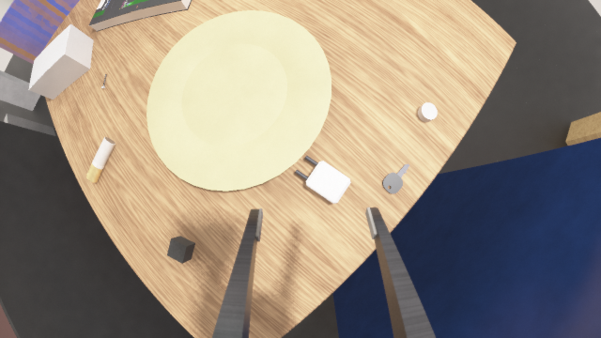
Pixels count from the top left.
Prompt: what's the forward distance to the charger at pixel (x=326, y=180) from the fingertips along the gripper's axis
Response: 11.2 cm.

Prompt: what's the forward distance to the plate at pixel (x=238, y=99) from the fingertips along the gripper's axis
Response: 19.6 cm.

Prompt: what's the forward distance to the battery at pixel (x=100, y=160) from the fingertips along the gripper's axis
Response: 15.2 cm.

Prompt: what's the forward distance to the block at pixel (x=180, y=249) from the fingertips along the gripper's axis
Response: 6.2 cm.

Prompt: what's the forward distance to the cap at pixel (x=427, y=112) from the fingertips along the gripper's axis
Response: 16.1 cm.

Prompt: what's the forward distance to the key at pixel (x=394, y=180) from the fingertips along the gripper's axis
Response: 11.6 cm.

